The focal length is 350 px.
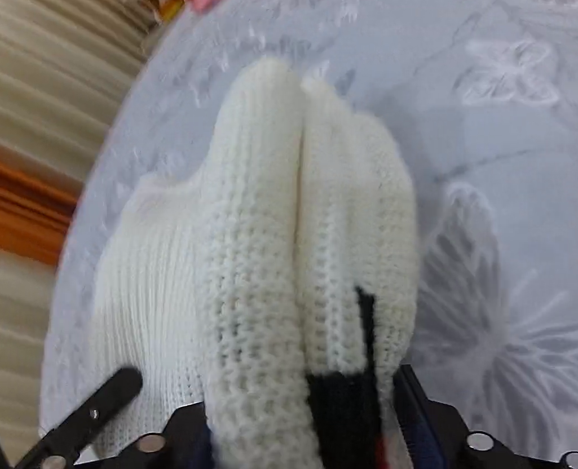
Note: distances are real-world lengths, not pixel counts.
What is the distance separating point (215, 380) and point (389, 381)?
0.183 ft

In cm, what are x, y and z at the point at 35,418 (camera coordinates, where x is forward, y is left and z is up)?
(92.8, 97.9, -63.0)

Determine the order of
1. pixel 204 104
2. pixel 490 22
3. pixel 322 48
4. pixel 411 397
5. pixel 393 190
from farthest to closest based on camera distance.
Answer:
1. pixel 204 104
2. pixel 322 48
3. pixel 490 22
4. pixel 393 190
5. pixel 411 397

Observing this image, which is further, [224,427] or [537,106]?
[537,106]

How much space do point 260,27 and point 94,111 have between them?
144.2cm

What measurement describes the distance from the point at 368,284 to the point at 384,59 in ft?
0.67

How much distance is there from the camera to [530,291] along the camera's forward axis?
11.5cm

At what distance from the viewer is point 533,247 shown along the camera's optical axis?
121 millimetres

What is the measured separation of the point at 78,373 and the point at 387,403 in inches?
18.52

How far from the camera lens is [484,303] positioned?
0.417 feet

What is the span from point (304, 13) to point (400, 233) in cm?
37.7

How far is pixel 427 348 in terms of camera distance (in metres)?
0.14

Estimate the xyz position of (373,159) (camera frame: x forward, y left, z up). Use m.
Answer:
(0.136, -0.033, 0.030)

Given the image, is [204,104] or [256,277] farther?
[204,104]

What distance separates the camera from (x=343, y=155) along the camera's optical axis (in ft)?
0.43

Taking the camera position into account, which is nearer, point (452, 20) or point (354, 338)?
point (354, 338)

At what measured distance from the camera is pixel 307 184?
0.12 m

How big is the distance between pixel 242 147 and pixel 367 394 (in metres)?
0.09

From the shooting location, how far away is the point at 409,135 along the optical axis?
19.2cm

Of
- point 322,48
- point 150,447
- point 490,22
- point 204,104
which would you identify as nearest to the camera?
point 150,447

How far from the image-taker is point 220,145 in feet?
0.38

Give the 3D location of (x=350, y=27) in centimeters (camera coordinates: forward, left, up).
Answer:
(29.1, -5.4, 20.0)

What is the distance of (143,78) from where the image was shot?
35.90 inches
